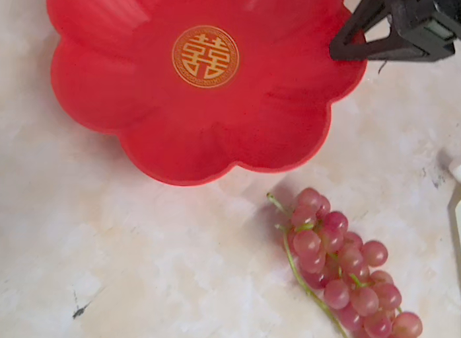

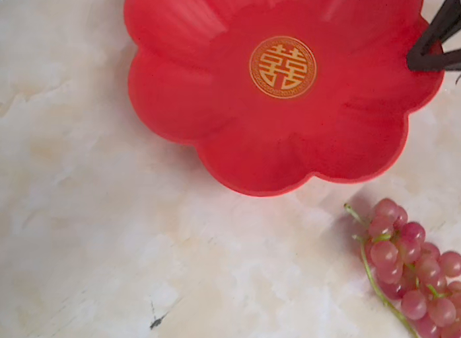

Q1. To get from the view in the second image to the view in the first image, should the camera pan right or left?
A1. right

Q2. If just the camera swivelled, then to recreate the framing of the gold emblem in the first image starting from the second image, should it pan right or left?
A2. right

